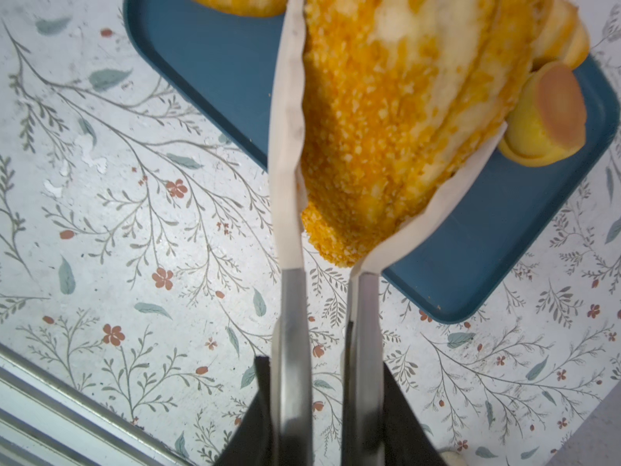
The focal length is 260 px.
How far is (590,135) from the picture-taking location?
24.0cm

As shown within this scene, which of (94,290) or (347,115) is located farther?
(94,290)

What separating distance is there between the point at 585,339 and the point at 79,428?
53.1cm

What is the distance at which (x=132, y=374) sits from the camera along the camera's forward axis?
0.25 metres

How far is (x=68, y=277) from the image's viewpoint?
232mm

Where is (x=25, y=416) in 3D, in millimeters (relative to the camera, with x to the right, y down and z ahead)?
(-243, 147, 247)

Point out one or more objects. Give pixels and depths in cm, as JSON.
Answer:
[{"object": "big loaf", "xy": [384, 121], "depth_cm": 7.7}]

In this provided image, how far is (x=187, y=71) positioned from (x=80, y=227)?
0.15 metres

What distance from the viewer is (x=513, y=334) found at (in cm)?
27.3

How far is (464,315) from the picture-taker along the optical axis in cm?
25.2

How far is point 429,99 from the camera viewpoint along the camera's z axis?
71mm

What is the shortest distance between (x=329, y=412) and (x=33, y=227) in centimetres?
29.9

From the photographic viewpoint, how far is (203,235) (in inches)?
9.20

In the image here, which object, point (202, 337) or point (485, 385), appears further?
point (485, 385)

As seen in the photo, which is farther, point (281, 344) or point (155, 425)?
point (155, 425)

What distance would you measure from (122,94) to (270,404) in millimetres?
242

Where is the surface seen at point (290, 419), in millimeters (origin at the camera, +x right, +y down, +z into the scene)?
(-5, 42, 64)

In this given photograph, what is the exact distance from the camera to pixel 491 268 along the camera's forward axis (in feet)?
0.83
